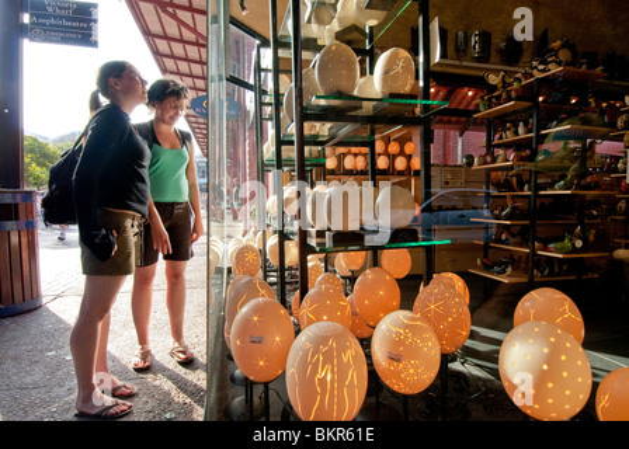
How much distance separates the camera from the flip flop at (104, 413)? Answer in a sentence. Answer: The camera is separated from the flip flop at (104, 413) by 1.71 m.
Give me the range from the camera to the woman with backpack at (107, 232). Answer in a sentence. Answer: In camera coordinates, the woman with backpack at (107, 232) has a depth of 1.63 m.
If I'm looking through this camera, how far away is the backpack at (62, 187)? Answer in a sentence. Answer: The backpack at (62, 187) lies at roughly 1.68 m from the camera.
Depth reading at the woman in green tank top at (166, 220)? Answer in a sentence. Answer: The z-distance from the camera to the woman in green tank top at (166, 220) is 2.16 m.
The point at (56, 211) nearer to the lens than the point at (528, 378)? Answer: No.
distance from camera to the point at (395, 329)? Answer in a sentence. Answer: The scene depth at the point at (395, 329) is 1.44 m.
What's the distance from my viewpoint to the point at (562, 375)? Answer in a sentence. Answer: Measured from the camera, the point at (562, 375) is 1.23 m away.
